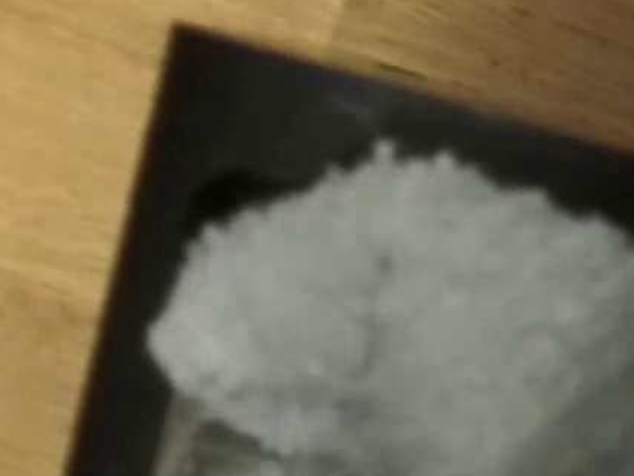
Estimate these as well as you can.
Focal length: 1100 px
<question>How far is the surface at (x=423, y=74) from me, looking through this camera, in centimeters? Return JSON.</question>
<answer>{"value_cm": 22.3}</answer>
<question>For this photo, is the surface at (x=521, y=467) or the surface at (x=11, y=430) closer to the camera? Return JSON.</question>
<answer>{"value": "surface at (x=521, y=467)"}</answer>
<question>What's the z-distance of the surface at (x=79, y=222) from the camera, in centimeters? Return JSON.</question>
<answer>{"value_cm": 23.5}</answer>
